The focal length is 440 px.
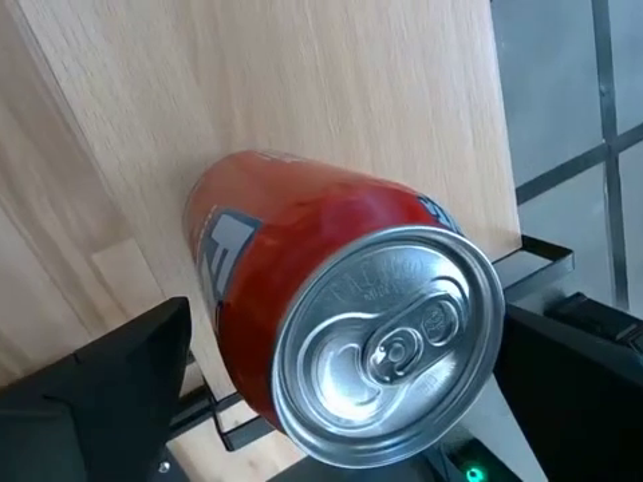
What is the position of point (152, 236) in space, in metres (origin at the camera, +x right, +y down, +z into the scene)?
(-0.072, -0.002, 0.182)

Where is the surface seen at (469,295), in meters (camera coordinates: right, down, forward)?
(0.033, 0.012, 0.097)

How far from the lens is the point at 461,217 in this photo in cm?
24.2

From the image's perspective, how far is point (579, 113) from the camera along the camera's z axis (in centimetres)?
159.9

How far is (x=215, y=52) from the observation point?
0.563 feet

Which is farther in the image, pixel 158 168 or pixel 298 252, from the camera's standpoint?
pixel 158 168

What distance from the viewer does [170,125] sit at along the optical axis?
0.17 meters

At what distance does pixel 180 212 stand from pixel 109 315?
0.19m

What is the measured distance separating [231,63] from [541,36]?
1593 mm

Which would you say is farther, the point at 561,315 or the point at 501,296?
the point at 561,315

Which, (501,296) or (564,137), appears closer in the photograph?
(501,296)

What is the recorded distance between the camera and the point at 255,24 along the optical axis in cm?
17.5

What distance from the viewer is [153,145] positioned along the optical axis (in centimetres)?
17.3

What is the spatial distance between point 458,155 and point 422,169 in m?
0.02

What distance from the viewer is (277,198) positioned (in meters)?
0.11

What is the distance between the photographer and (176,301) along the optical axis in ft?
0.33

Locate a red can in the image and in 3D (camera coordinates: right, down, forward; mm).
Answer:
(311, 280), at (-2, 7, 80)

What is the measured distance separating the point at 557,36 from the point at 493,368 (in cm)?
170.6
